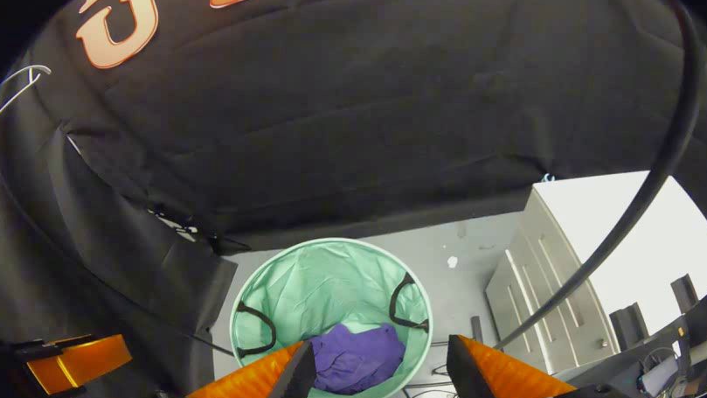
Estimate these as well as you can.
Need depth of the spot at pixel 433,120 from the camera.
~33.5 inches.
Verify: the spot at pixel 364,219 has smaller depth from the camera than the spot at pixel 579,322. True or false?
False.
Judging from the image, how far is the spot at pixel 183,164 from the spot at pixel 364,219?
~31.0 inches.
